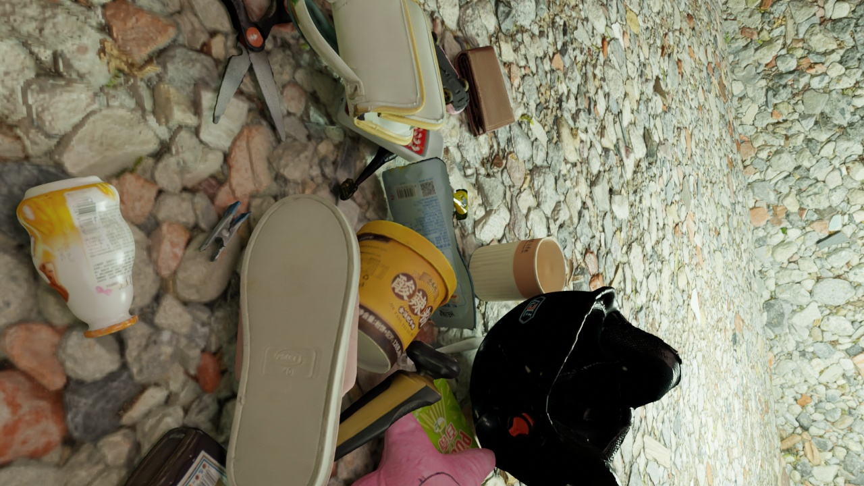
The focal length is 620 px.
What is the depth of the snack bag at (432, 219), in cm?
69.2
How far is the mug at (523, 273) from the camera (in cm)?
84.9
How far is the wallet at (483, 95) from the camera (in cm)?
90.0
